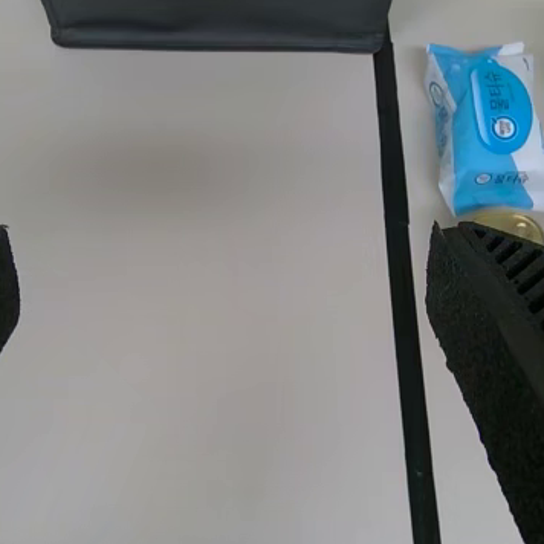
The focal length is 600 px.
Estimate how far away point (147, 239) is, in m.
0.465
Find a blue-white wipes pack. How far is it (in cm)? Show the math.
Location: (500, 164)
Endpoints: (482, 51), (504, 207)
Apparent size = √((504 − 482)² + (207 − 51)²) = 158 px
Physical size ≈ 12.8 cm
Distance = focal length × physical size ÷ apparent size = 600 × 12.8 ÷ 158 = 48.6 cm
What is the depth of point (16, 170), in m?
0.489
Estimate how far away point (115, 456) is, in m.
0.399
